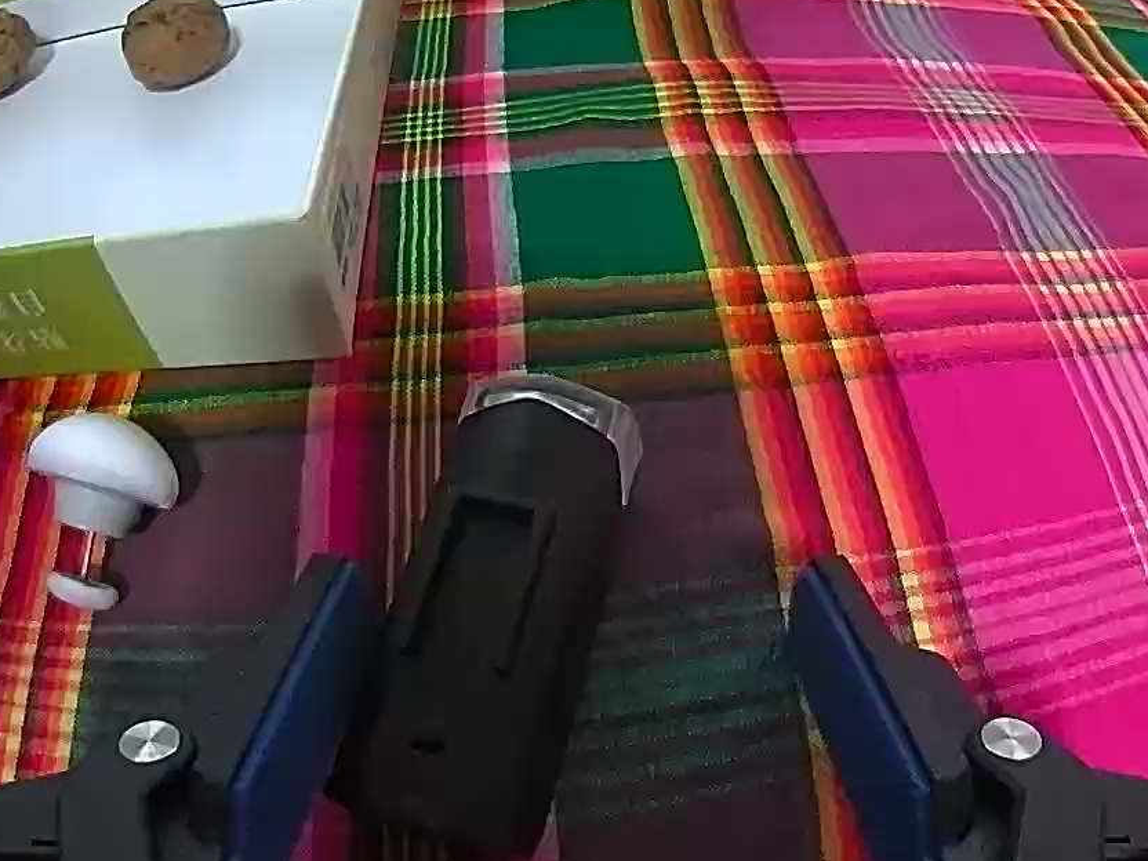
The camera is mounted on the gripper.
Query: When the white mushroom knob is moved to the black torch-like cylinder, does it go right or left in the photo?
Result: right
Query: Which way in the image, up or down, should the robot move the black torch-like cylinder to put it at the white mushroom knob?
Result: up
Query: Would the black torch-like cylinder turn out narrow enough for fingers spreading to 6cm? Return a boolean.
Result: true
